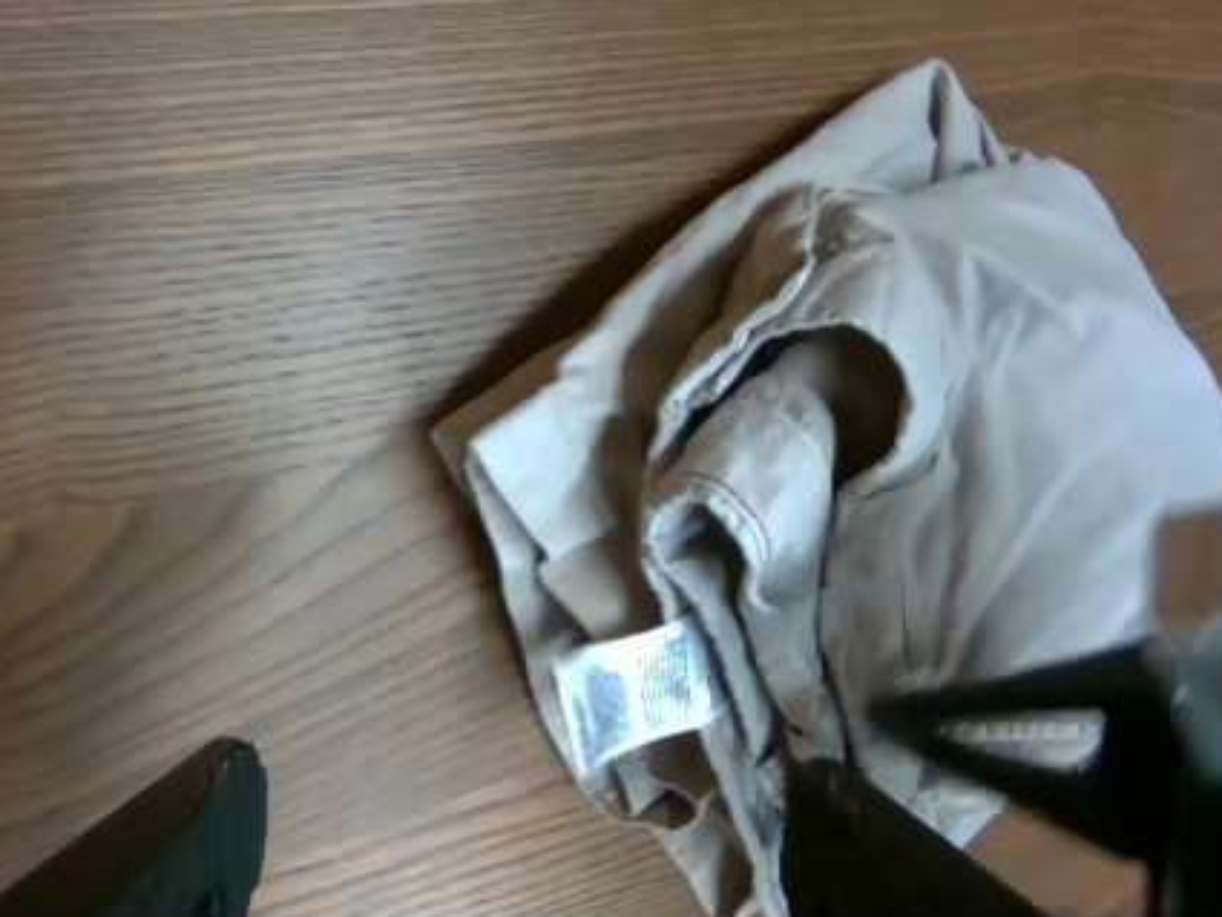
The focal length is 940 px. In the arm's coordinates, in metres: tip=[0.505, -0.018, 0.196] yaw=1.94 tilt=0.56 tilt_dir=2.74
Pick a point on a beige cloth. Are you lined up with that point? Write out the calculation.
Beige cloth: pixel (849, 455)
Spot straight below the gripper: (257, 528)
Offset right in the image ≈ 0.169 m
Offset up in the image ≈ 0.024 m
Image right, in the arm's axes = (cos(yaw), sin(yaw)) = (cos(1.94), sin(1.94)) = (-0.361, 0.933)
Image up, in the arm's axes = (-sin(yaw), cos(yaw)) = (-0.933, -0.361)
Move = offset right * image right + offset up * image up = 0.169 * (-0.361, 0.933) + 0.024 * (-0.933, -0.361) = (-0.083, 0.149) m
Goal = tip + move = (0.505, -0.018) + (-0.083, 0.149) = (0.422, 0.131) m
Distance to move = sqrt((-0.083)^2 + 0.149^2) = 0.171 m
Lined up (within 0.02 m)? 0.171 >= 0.02, so no
